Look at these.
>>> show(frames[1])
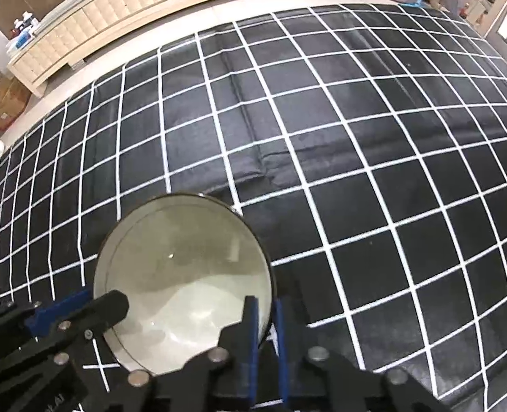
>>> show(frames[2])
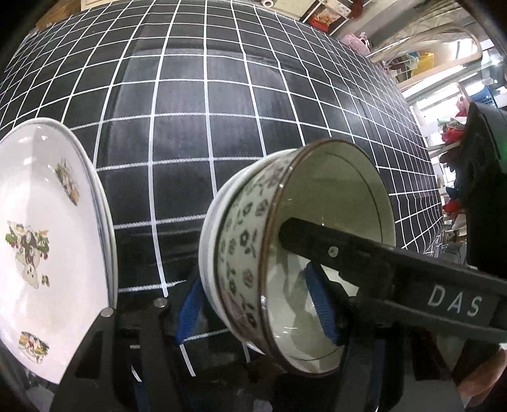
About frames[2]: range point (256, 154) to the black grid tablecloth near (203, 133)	52 mm
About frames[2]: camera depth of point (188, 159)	145 mm
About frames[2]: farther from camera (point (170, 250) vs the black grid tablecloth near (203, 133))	The black grid tablecloth near (203, 133)
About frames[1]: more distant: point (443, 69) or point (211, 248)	Point (443, 69)
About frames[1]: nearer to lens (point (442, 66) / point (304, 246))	Point (304, 246)
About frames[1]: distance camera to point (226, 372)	69 mm
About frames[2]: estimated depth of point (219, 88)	166 mm
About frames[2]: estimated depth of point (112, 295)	77 mm
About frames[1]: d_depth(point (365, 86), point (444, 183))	44 mm
